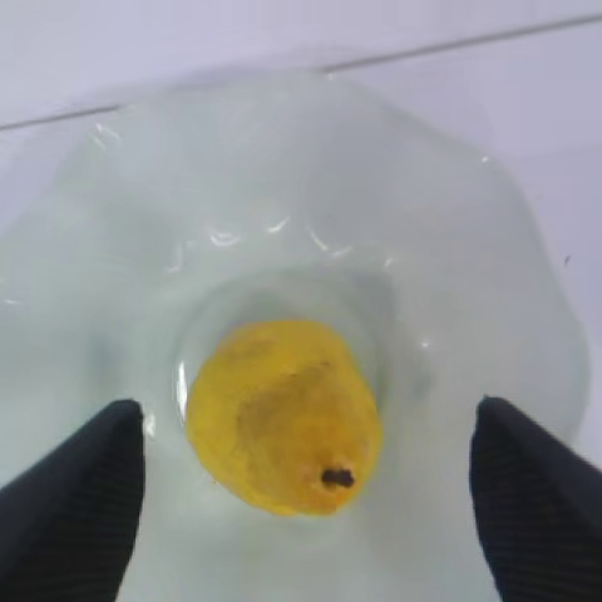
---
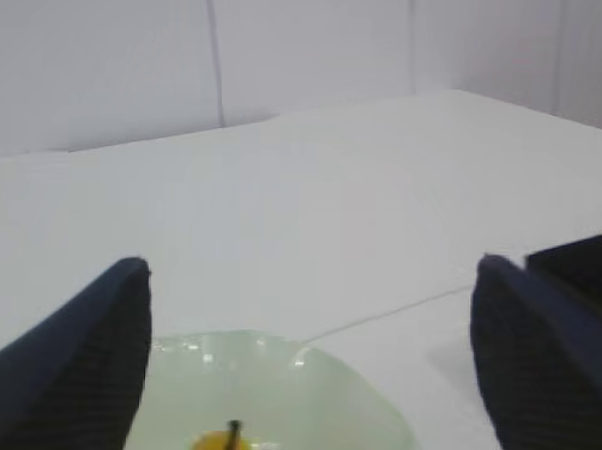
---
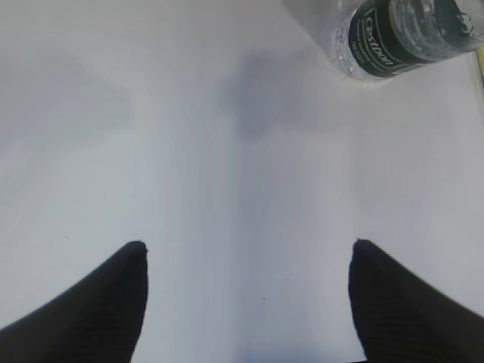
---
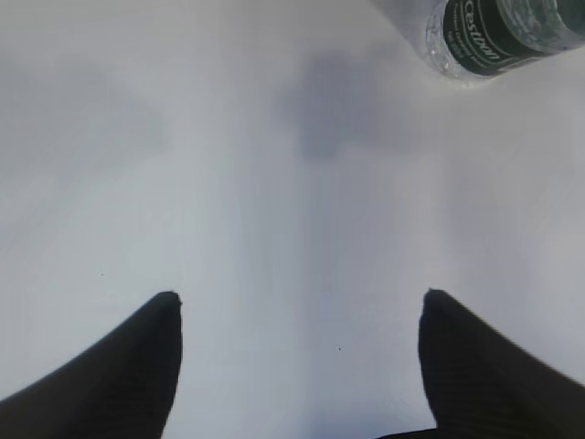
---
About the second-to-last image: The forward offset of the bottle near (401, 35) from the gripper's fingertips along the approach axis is 13.5 centimetres.
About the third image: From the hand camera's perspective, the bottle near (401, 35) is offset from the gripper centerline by 6.7 centimetres up.
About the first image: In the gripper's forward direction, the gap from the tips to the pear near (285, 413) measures 7.0 centimetres.
